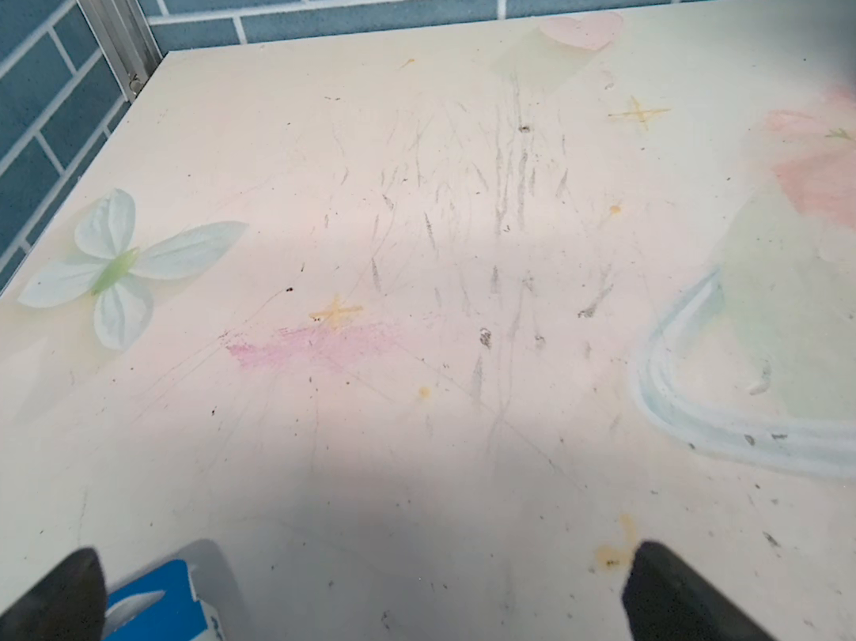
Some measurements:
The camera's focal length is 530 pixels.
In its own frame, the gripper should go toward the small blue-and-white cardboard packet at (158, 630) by 2 inches left and 3 inches down.
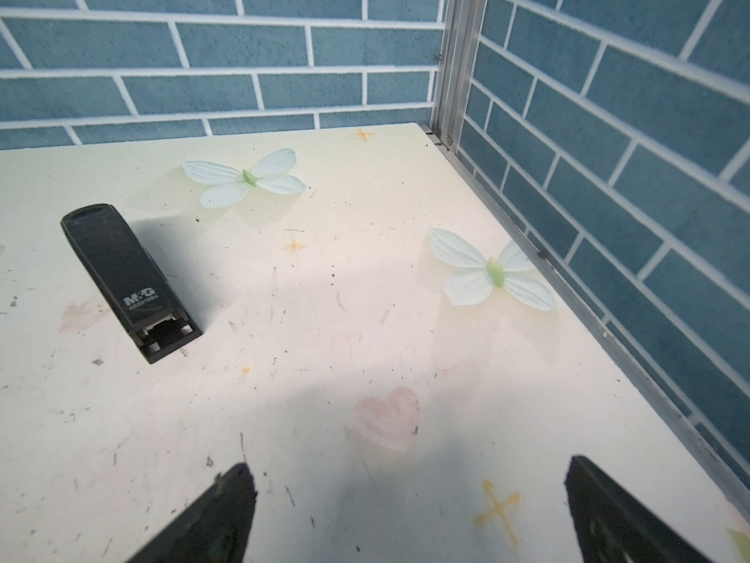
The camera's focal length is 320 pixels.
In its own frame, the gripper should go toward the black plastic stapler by 6 inches left and 1 inch up.
